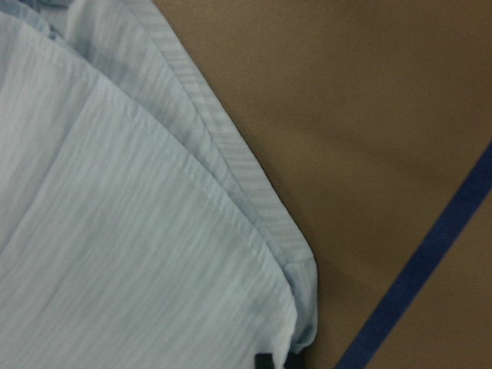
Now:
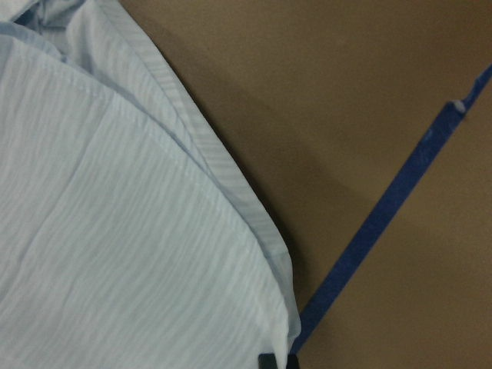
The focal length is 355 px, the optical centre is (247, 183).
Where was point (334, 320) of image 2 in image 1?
[418, 311]
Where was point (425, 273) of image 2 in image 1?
out of view
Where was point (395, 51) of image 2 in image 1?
out of view
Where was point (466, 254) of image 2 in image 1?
out of view
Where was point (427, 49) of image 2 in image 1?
out of view
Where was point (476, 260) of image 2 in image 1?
out of view
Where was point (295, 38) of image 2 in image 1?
out of view
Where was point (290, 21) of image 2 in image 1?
out of view
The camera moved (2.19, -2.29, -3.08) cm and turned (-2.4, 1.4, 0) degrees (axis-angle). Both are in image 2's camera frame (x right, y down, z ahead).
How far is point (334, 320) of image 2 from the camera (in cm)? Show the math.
Match in image 1: (418, 311)
Lens distortion: small
Without the rotation = (418, 311) rotated by (2.4, -1.4, 0) degrees = (405, 293)
Parallax in x = 405 - 334 = 71 px
Pixels from centre = 405 - 247 = 158 px
Depth = (focal length * move right - pixels from centre * move ahead) / parallax = (355 * 2.19 - 158 * (-3.08)) / 71 = (777.45 - (-486.64)) / 71 = 1264.09 / 71 = 17.8 cm
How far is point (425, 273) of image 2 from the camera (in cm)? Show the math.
Match in image 1: out of view, so can't triangulate
Estimated depth: about 16.9 cm
